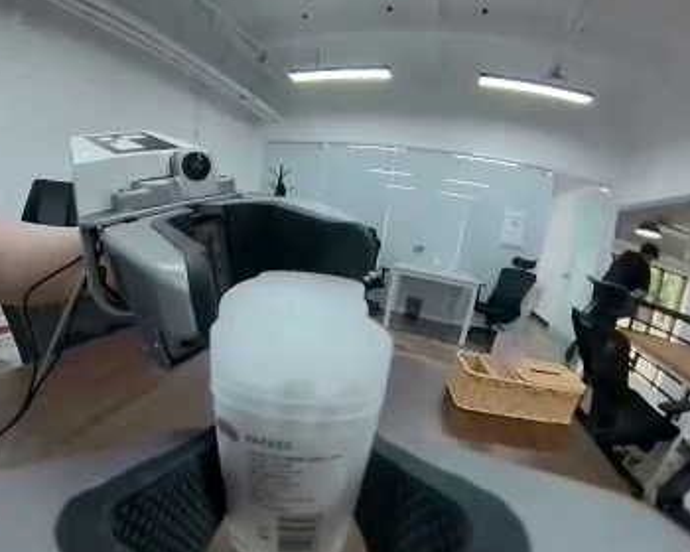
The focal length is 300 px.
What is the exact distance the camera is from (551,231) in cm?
404.6

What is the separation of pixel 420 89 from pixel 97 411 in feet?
15.328

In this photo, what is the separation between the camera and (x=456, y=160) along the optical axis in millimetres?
3795

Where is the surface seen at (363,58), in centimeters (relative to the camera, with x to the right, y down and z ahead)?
(34.7, -296.5, 360.8)

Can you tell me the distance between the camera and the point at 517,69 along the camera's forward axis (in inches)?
126.48

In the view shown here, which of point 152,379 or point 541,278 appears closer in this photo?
point 152,379

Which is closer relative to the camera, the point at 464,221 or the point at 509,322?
the point at 509,322

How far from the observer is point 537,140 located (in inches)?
137.36

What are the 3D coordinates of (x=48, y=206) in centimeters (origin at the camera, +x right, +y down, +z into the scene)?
(-71.0, -18.2, 50.0)

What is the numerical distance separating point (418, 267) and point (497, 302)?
1.044m

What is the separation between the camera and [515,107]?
3496 millimetres

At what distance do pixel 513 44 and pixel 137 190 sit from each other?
4.209 m

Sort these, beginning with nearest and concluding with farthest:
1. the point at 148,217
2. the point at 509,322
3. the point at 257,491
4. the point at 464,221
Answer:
the point at 257,491 < the point at 148,217 < the point at 509,322 < the point at 464,221

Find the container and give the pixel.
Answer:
[294,413]

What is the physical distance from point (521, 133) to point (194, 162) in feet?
14.844

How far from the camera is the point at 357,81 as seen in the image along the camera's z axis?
3.996 m

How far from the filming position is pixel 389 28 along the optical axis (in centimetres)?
283.4

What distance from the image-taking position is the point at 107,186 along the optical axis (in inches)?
4.87
